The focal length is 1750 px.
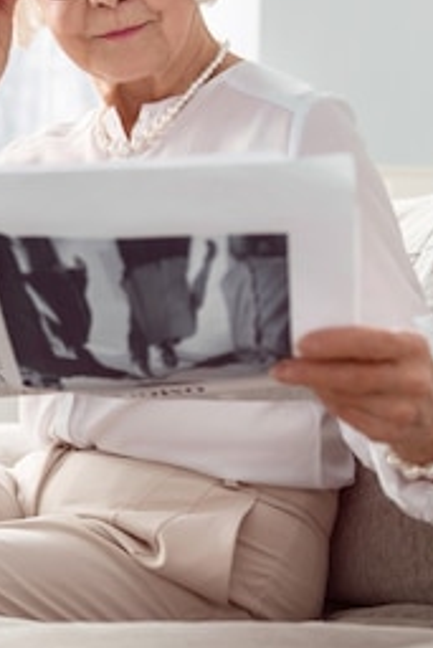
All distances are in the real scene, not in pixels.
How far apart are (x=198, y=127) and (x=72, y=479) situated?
37 cm

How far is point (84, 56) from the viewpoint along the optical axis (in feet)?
5.82

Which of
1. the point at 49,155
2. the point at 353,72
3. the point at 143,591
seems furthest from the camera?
the point at 353,72

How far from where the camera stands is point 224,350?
1087 mm

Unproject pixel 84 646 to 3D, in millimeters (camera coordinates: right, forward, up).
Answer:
(-89, 1169, -218)

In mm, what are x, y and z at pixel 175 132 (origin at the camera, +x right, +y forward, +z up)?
(-40, 1742, 189)

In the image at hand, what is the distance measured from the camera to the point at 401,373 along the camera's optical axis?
1134mm

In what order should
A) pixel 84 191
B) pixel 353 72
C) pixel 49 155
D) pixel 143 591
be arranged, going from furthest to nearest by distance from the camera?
pixel 353 72, pixel 49 155, pixel 143 591, pixel 84 191

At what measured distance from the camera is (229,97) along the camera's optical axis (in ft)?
5.68

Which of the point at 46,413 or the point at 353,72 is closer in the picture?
the point at 46,413

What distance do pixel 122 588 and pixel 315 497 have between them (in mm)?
209

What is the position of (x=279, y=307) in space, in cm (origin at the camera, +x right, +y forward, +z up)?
(4, 105, 1)

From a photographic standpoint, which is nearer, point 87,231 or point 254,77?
point 87,231

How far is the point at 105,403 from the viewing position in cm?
164

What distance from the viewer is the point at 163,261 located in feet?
3.44

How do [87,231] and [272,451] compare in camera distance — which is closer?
[87,231]

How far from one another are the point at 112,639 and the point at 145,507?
377 millimetres

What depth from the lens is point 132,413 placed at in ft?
5.34

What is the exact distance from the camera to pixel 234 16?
12.9 ft

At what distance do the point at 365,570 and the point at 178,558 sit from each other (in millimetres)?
217

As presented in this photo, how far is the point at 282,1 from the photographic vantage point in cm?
382

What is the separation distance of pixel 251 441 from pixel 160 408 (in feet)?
0.32

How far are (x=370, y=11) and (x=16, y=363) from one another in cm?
286
